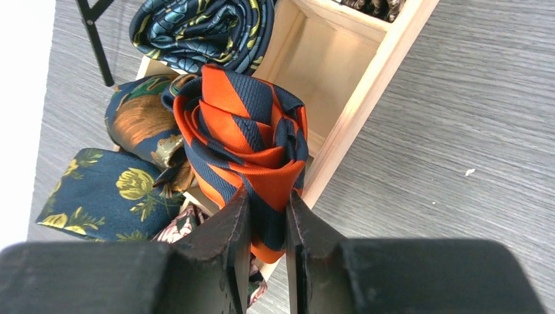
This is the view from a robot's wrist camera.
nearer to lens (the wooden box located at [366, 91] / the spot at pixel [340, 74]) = wooden box located at [366, 91]
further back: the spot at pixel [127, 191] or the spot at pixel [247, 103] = spot at pixel [127, 191]
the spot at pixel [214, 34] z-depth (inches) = 6.8
